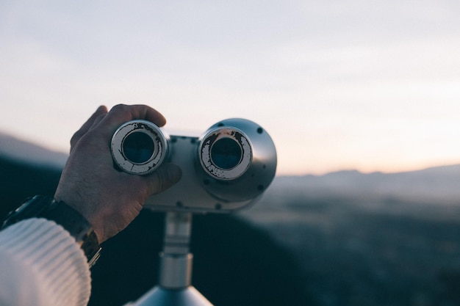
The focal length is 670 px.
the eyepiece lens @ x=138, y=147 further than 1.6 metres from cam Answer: no
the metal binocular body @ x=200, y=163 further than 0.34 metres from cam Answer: yes
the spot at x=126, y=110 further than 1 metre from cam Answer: no
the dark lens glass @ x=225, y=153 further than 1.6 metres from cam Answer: no
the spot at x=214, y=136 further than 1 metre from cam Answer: no
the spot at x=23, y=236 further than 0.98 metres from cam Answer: no
